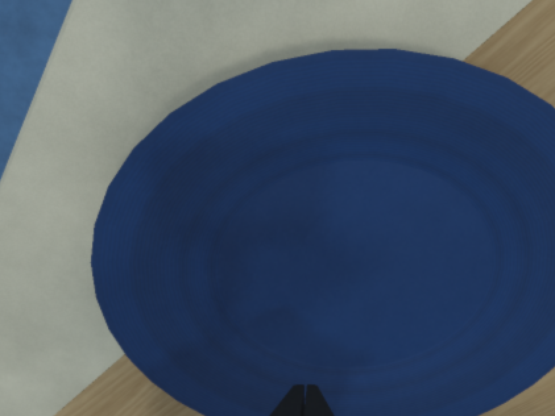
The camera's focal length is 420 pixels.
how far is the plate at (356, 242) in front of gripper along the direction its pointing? 7.8 centimetres
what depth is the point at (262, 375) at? 22.9 centimetres
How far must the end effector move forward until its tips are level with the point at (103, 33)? 7.7 centimetres
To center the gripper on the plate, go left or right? right
